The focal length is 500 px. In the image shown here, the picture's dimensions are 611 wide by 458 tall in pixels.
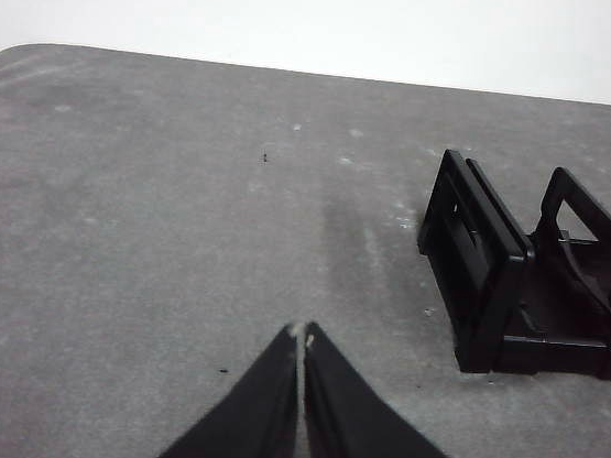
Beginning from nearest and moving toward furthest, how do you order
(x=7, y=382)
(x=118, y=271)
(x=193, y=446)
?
(x=193, y=446) → (x=7, y=382) → (x=118, y=271)

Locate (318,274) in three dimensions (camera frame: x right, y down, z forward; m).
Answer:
(0.009, 0.030, 0.327)

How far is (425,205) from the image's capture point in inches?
16.52

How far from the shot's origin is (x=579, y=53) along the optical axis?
0.668 meters

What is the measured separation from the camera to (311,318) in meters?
0.293

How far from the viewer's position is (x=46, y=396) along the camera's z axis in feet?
0.759

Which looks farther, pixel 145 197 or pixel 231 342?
pixel 145 197

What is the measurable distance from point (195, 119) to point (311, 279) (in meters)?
0.269

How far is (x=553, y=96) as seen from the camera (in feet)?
2.306

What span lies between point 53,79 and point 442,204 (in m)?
0.465

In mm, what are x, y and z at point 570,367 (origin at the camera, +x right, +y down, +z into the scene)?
(145, 75, 277)

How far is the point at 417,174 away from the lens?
467mm

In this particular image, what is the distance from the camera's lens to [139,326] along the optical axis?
0.894 feet

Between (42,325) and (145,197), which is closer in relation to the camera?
(42,325)

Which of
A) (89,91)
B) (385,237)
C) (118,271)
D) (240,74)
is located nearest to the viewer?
(118,271)

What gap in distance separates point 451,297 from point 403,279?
37 mm

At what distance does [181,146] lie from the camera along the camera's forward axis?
1.502ft

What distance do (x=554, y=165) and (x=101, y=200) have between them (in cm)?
43.7

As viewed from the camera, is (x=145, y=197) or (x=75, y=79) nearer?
(x=145, y=197)

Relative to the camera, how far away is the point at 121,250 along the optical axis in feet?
1.068

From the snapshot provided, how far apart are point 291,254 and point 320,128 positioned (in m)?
0.230

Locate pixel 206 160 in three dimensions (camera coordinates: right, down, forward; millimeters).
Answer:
(-88, -61, 442)

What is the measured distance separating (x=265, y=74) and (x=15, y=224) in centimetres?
41.1
